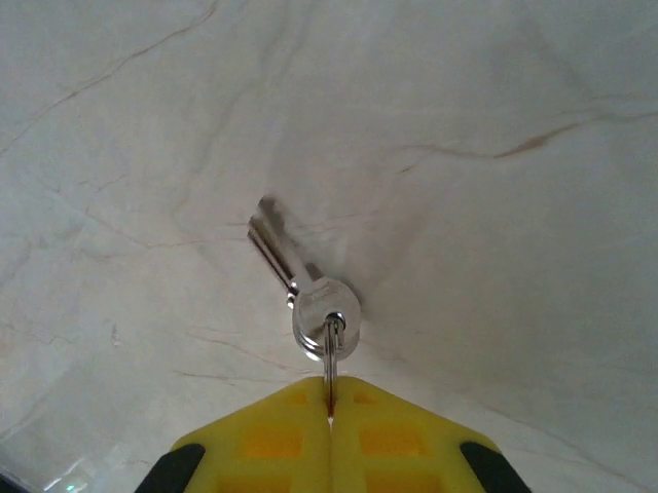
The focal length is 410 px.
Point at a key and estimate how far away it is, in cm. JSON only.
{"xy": [319, 297], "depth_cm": 9.8}
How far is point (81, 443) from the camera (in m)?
0.219
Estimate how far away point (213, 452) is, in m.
0.062
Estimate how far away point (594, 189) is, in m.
0.068
